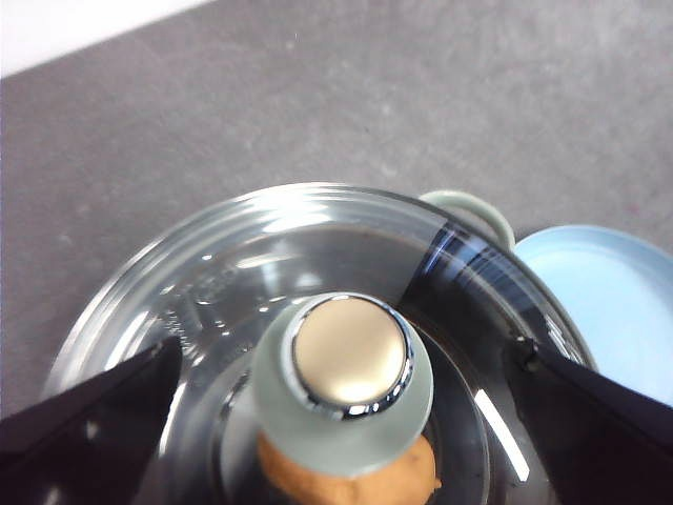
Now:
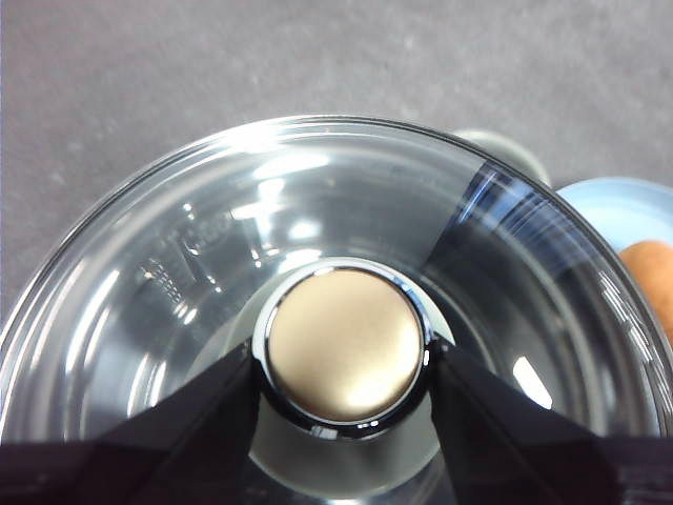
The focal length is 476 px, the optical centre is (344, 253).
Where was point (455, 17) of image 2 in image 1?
[426, 86]
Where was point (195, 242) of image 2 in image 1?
[204, 294]
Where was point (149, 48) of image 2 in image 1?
[151, 119]
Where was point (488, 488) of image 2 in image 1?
on the gripper
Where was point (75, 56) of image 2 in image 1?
[81, 126]
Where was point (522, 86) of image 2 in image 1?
[488, 146]
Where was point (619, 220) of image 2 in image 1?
[582, 262]
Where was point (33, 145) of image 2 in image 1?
[42, 209]
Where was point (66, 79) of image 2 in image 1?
[73, 147]
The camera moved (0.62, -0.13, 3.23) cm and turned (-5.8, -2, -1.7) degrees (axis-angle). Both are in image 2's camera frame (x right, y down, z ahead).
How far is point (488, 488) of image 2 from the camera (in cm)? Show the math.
Same point in image 1: it moves with the camera, so can't triangulate
Estimated depth ≈ 8.8 cm
